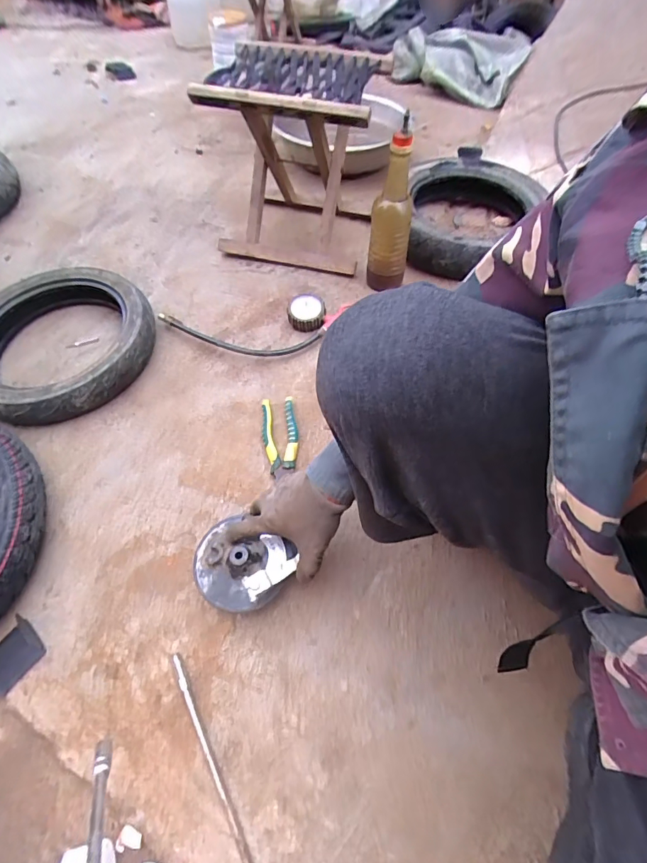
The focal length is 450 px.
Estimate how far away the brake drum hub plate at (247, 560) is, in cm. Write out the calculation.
Opposite edges: (197, 546), (280, 591)
Physical size ≈ 12.4 cm
Apparent size = sqrt((280 - 197)^2 + (591 - 546)^2) = 94 px
Depth = focal length * physical size / apparent size = 450 * 12.4 / 94 = 59.4 cm
